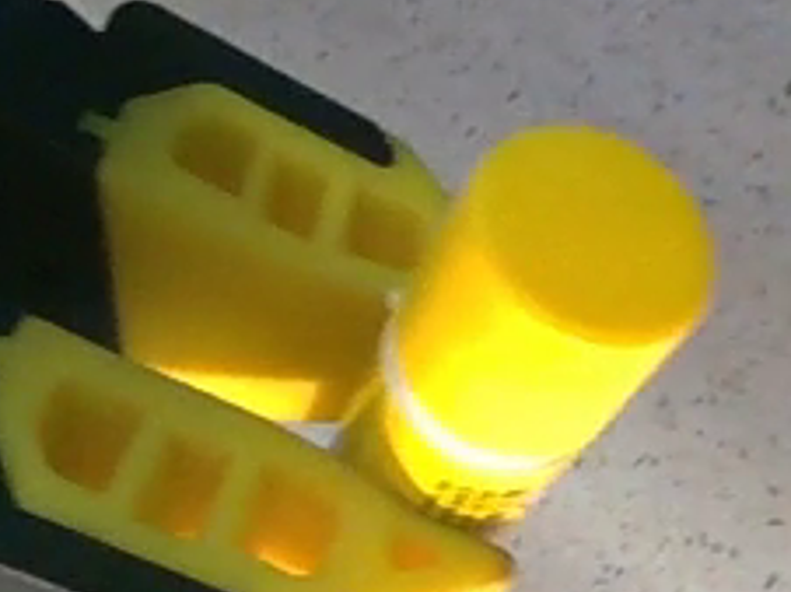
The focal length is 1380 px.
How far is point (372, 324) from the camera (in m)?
0.168
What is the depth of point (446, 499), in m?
0.149
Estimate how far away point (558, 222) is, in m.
0.127
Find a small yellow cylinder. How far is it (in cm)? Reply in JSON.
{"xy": [565, 274], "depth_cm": 12.5}
